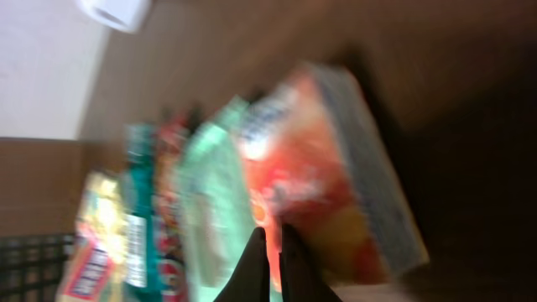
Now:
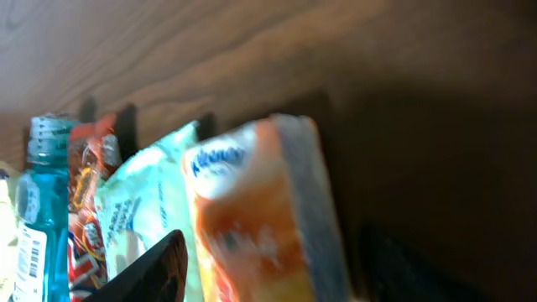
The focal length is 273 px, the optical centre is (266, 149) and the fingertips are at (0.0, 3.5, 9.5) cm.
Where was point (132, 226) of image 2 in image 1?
[203, 192]
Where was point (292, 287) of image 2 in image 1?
[343, 222]
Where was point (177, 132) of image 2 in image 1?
[231, 108]
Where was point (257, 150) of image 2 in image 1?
[298, 103]
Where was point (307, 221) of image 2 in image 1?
[352, 156]
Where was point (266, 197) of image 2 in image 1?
[310, 142]
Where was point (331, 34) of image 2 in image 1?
out of view
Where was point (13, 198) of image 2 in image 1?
[121, 194]
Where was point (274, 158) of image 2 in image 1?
[314, 106]
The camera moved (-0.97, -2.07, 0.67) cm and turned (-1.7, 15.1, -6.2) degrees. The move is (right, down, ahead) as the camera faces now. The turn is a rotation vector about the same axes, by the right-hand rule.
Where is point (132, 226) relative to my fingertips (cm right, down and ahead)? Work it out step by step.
Same point in image 1: (203, 192)
Lens distortion: small
Corrected for the turn = (203, 192) rotated by (1.7, -15.1, 6.2) degrees = (116, 176)
Disparity in y = 176 - 226 = -50 px
Pixels from centre = 176 - 149 = 27 px
Depth = (focal length × move down - pixels from centre × move ahead) / disparity = (273 × (-2.07) - 27 × 0.67) / (-50) = (-565.11 - 18.09) / (-50) = -583.2 / (-50) = 11.7 cm
Right of the camera = (x - centre x) × depth / focal length = (132 - 266) × 11.7 / 273 = -5.7 cm
Down from the camera = (y - centre y) × depth / focal length = (226 - 149) × 11.7 / 273 = 3.3 cm
Offset = (right, down, depth) - fingertips = (-5.7, 3.3, 11.7) - (0.0, 3.5, 9.5) = (-5.7, -0.2, 2.2) cm
If I closed now, would that point be between the fingertips? no
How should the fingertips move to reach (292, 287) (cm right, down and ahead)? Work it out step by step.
Same point in image 1: (343, 222)
Lens distortion: small
Corrected for the turn = (343, 222) rotated by (1.7, -15.1, 6.2) degrees = (261, 215)
Disparity in y = 215 - 287 = -72 px
Pixels from centre = 215 - 149 = 66 px
Depth = (focal length × move down - pixels from centre × move ahead) / disparity = (273 × (-2.07) - 66 × 0.67) / (-72) = (-565.11 - 44.22) / (-72) = -609.33 / (-72) = 8.5 cm
Right of the camera = (x - centre x) × depth / focal length = (292 - 266) × 8.5 / 273 = 0.8 cm
Down from the camera = (y - centre y) × depth / focal length = (287 - 149) × 8.5 / 273 = 4.3 cm
Offset = (right, down, depth) - fingertips = (0.8, 4.3, 8.5) - (0.0, 3.5, 9.5) = (0.8, 0.8, -1.0) cm
If I closed now, would that point be between the fingertips? yes
